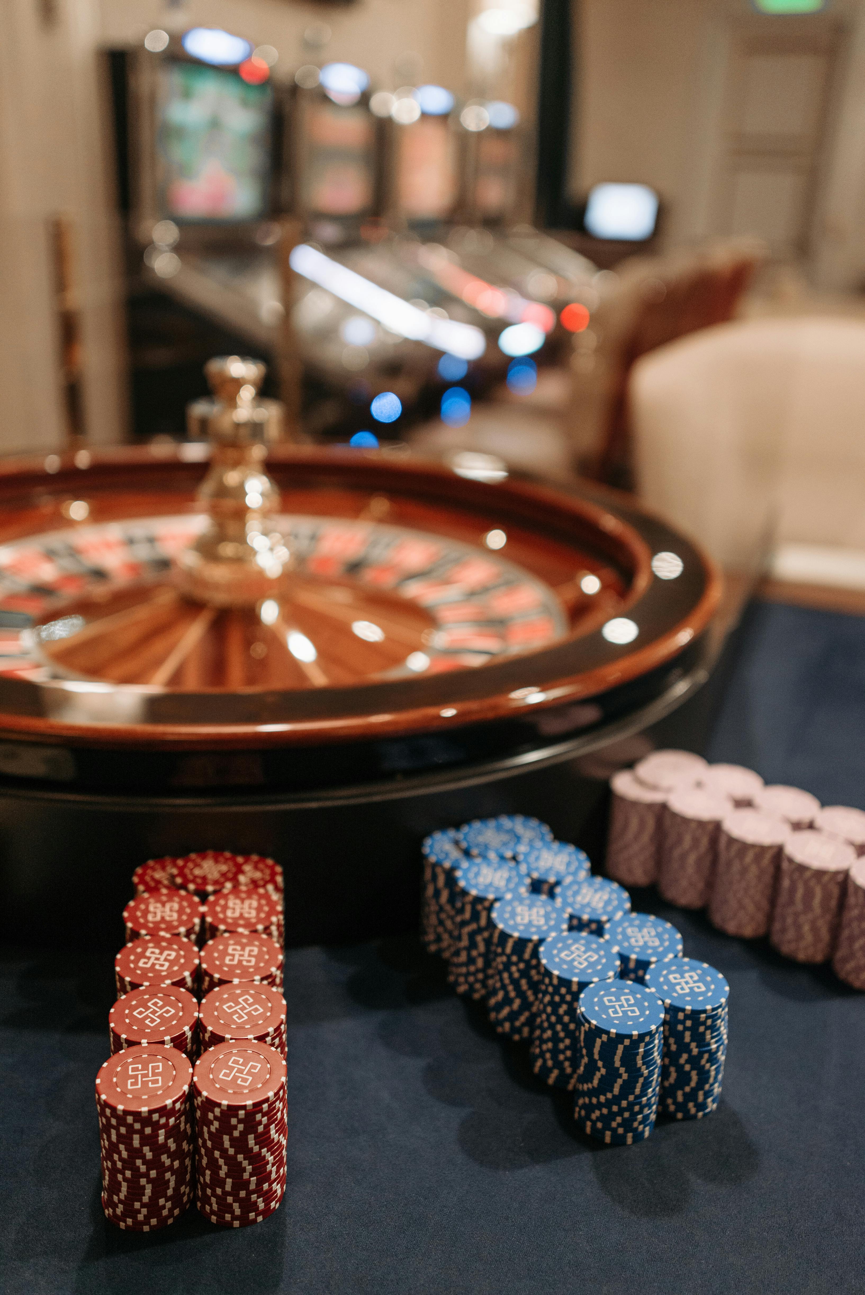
nearer the camera, pixel x=35, y=819 or the beige upholstered chair at x=639, y=332 = pixel x=35, y=819
sensor-to-pixel x=846, y=1068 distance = 151 cm
pixel x=170, y=668 range from camera = 174 cm
distance between the beige upholstered chair at x=639, y=332 and pixel x=170, y=668 = 200 cm
Euclidean pixel x=846, y=1068–pixel x=838, y=827 = 23 cm
measured depth of pixel x=838, y=827 = 161 cm
